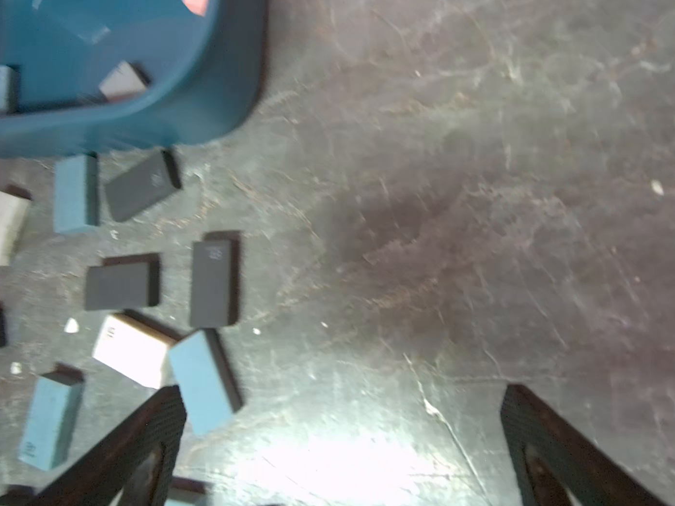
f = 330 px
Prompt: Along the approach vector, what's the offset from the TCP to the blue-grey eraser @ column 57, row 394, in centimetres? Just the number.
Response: 6.4

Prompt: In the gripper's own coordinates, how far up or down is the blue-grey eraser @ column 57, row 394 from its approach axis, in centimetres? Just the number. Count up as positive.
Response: -8.1

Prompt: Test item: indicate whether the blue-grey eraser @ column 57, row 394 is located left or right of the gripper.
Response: left

